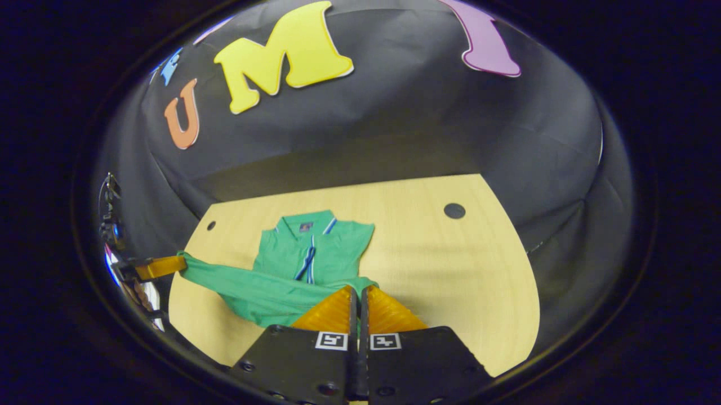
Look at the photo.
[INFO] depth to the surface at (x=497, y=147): 14.0 inches.
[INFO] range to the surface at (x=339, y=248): 15.0 inches.
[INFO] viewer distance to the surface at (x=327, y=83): 10.9 inches.
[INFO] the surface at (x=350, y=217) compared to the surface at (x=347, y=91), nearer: The surface at (x=347, y=91).
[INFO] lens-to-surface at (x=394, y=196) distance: 19.3 inches.
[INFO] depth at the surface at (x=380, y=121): 13.4 inches.
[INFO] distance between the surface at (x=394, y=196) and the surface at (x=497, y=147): 13.4 inches.
